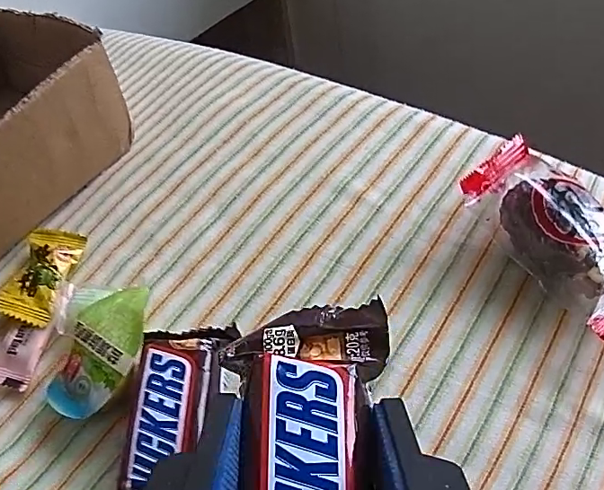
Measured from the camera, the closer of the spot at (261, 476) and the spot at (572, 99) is the spot at (261, 476).
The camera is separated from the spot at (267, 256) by 22 centimetres.
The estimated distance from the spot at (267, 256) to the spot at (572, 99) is 52 centimetres.
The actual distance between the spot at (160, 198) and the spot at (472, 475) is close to 17 centimetres.
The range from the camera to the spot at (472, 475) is 15 centimetres.
